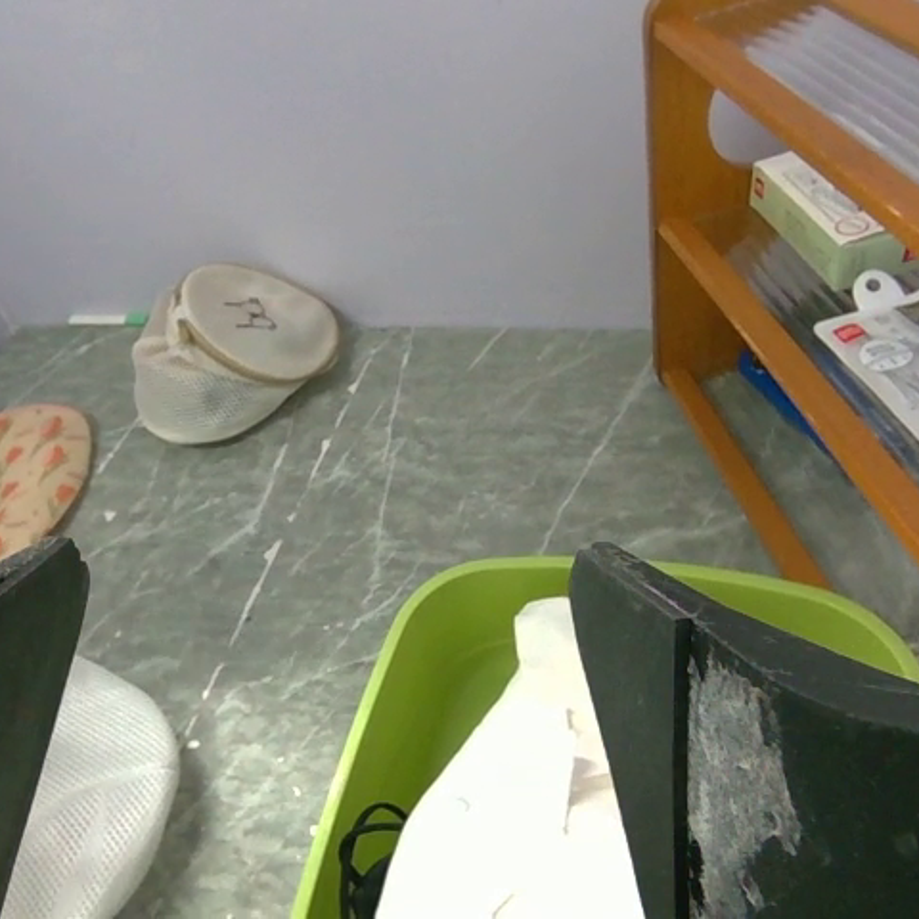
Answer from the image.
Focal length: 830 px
[INFO] camera-to-green bin located at (447, 661) distance (inches): 21
[INFO] the green bin located at (447, 661) L/R of the jaws: right
